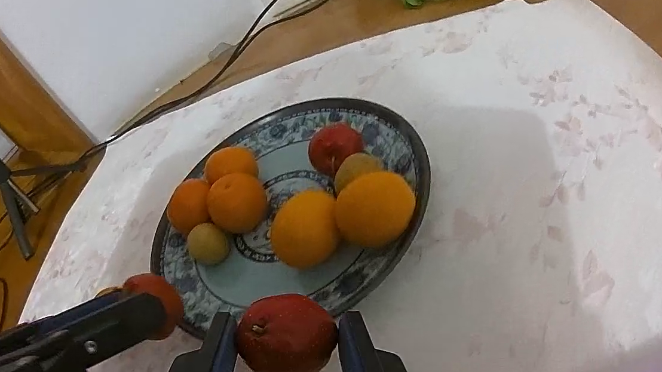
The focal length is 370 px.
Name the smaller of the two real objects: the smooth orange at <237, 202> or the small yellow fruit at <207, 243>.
The small yellow fruit
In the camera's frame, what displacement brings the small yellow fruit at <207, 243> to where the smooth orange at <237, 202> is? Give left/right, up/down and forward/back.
1.8 cm right, 2.2 cm up, 0.5 cm back
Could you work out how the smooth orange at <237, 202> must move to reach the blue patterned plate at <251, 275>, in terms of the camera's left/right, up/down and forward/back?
0.8 cm right, 4.0 cm down, 0.1 cm back
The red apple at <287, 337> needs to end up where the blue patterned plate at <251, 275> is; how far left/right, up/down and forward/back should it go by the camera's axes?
2.1 cm left, 0.7 cm up, 9.3 cm forward
